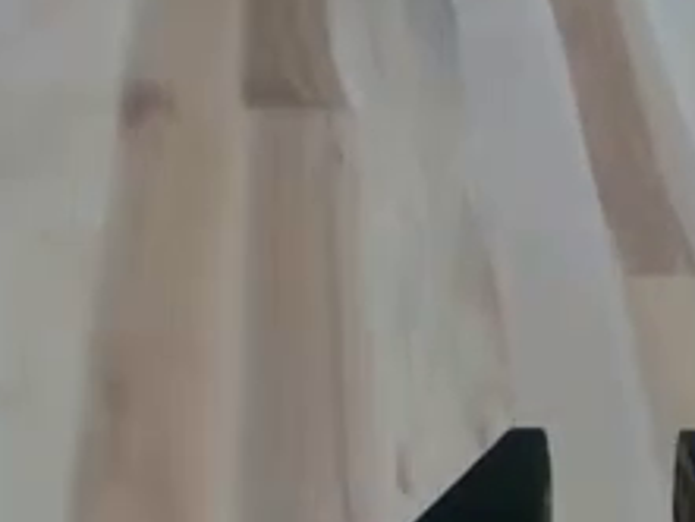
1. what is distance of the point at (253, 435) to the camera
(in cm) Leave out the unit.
31.2
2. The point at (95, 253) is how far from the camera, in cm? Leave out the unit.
35.4
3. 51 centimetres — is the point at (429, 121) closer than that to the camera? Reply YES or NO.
YES
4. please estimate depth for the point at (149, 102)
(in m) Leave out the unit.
0.399
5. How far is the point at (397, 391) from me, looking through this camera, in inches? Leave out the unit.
12.7
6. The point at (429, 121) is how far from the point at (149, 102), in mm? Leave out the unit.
104
